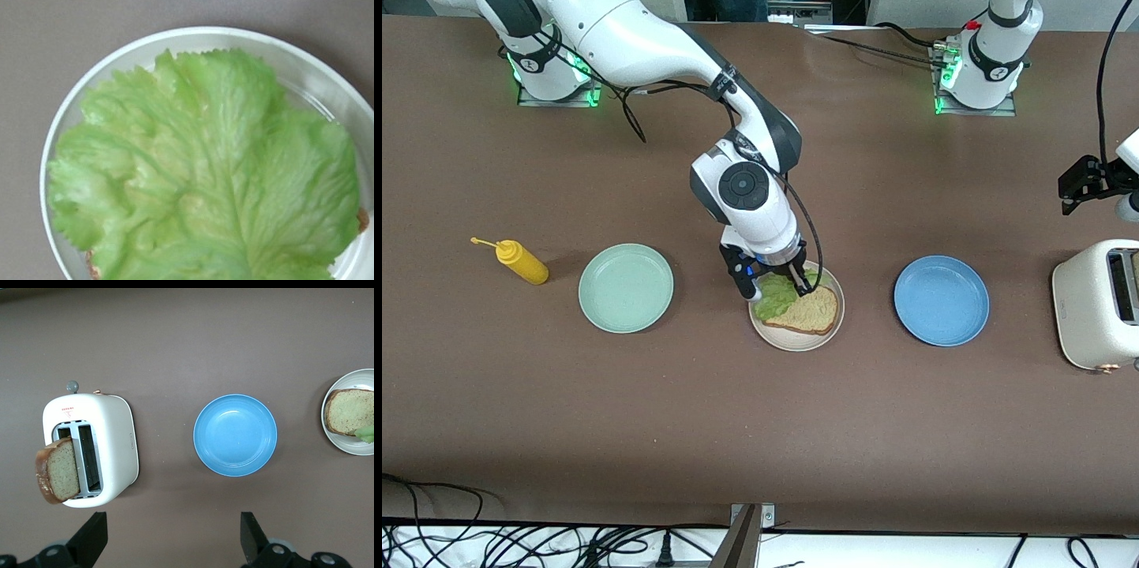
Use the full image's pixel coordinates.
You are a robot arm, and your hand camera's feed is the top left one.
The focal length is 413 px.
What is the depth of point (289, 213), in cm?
14.2
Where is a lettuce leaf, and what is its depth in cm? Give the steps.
Position in the image: (205, 194)
Endpoints: (64, 133), (339, 255)
Apparent size = √((339 − 64)² + (255 − 133)²) = 301 px
Real size ≈ 10.6 cm
Distance from the camera = focal length × real size ÷ apparent size = 413 × 10.6 ÷ 301 = 14.5 cm
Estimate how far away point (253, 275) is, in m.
0.14
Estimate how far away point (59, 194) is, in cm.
13.7
